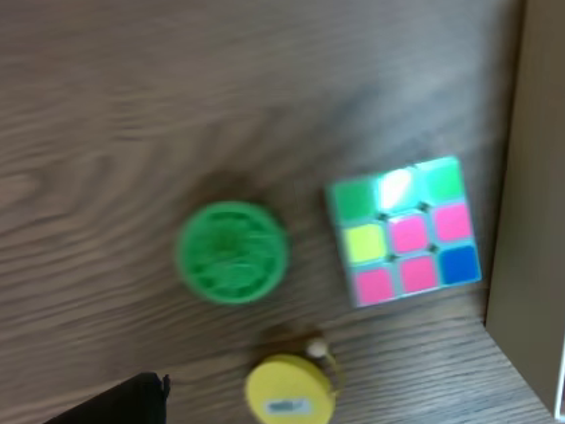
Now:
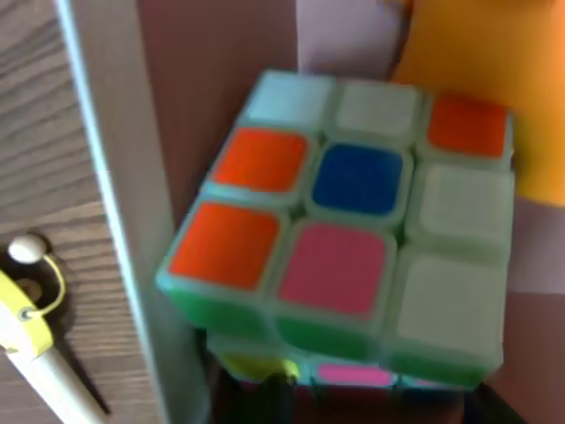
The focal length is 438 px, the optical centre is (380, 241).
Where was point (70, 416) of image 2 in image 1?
out of view
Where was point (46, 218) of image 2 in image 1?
[330, 325]
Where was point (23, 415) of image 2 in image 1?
out of view
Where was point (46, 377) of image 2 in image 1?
out of view
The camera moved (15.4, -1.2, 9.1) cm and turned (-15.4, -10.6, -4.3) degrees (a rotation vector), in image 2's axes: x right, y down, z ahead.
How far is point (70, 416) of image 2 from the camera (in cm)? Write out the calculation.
Same point in image 1: out of view, so can't triangulate
Estimated depth ≈ 20.4 cm
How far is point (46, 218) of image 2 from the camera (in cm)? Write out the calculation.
Same point in image 1: (330, 325)
Lens distortion: small
Without the rotation = (330, 325) rotated by (15.4, 10.6, 4.3) degrees = (410, 205)
Shift in x = 410 - 46 = 364 px
Pixels from centre = 410 - 380 = 30 px
Depth = (focal length * move right - pixels from centre * move ahead) / shift = (438 * 15.4 - 30 * 9.1) / 364 = (6745.2 - 273) / 364 = 6472.2 / 364 = 17.8 cm
